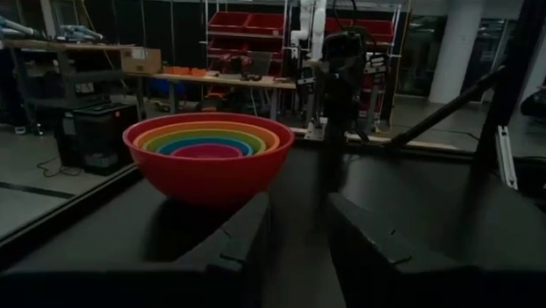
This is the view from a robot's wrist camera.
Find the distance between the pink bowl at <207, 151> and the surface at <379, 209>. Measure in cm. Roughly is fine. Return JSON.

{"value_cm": 32}

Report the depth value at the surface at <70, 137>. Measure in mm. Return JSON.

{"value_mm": 2390}

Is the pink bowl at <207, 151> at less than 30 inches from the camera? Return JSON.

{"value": true}

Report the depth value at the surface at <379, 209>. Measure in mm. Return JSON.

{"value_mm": 471}

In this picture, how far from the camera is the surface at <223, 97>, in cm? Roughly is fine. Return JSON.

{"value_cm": 291}

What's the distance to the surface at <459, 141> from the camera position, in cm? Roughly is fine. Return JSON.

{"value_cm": 329}

